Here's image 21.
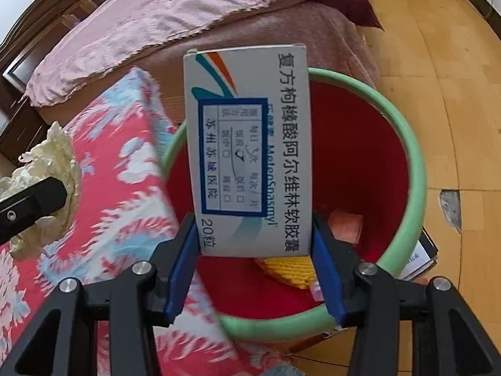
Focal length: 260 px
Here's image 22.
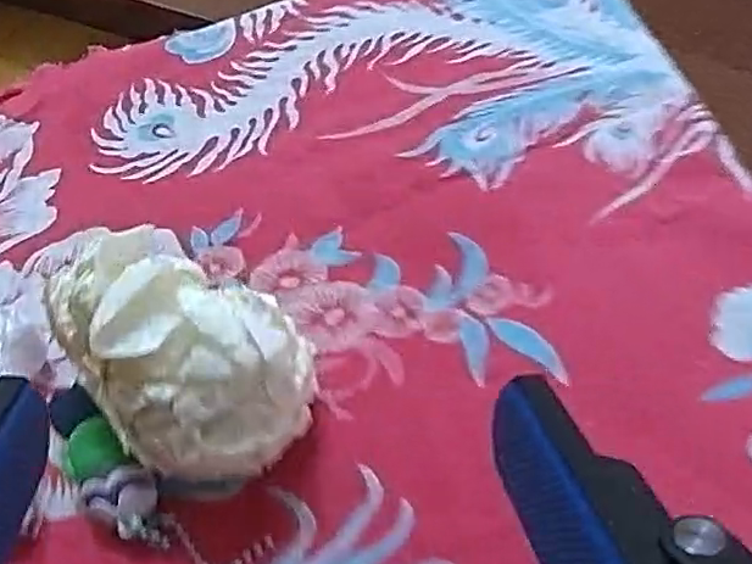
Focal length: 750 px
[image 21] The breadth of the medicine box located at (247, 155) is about 49 mm.
